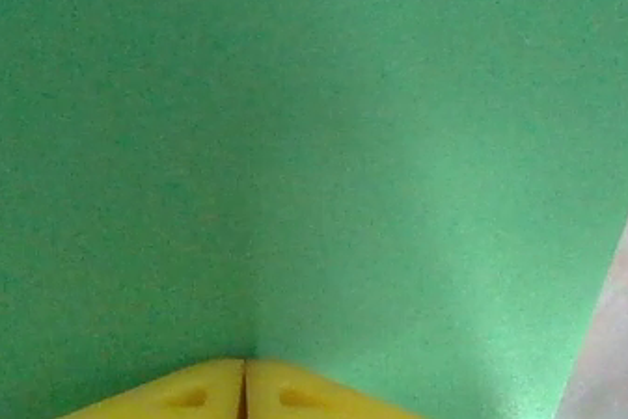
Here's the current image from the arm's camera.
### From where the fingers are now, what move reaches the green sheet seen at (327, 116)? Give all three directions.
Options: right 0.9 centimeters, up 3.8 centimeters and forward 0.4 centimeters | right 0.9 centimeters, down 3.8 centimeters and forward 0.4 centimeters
right 0.9 centimeters, up 3.8 centimeters and forward 0.4 centimeters

